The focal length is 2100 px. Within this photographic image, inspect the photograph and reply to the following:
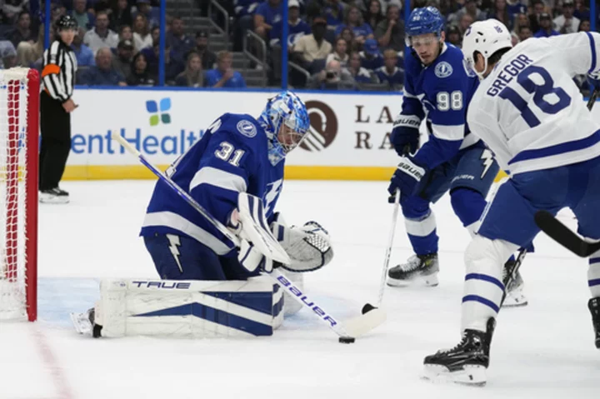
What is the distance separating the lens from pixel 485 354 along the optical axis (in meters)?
5.70

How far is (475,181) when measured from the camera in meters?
8.52

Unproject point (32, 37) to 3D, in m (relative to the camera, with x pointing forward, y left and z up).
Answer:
(17.27, 2.20, 1.33)

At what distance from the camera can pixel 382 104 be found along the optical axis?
18516 mm

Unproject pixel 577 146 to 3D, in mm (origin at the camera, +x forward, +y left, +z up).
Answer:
(5895, -780, 150)

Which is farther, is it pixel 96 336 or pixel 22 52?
pixel 22 52

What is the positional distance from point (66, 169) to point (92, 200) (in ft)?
8.00

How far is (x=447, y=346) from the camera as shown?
681cm

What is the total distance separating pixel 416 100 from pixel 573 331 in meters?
2.09

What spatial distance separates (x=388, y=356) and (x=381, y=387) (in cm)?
75

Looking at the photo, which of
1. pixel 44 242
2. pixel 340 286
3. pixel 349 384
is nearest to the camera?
pixel 349 384

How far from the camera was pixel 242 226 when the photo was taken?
635 cm

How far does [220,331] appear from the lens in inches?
263

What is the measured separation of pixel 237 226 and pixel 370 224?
6.64 meters

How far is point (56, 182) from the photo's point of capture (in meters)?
14.4

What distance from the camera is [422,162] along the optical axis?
27.7 ft

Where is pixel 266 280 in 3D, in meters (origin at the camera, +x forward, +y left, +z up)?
(6.83, 0.11, -0.26)

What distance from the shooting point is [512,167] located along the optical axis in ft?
19.8

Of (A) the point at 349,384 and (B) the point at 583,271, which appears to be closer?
(A) the point at 349,384

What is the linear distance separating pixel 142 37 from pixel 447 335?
451 inches

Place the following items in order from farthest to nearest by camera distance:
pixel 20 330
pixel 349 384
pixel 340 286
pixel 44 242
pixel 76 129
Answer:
pixel 76 129 > pixel 44 242 > pixel 340 286 > pixel 20 330 > pixel 349 384

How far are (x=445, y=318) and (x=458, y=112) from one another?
3.60 feet
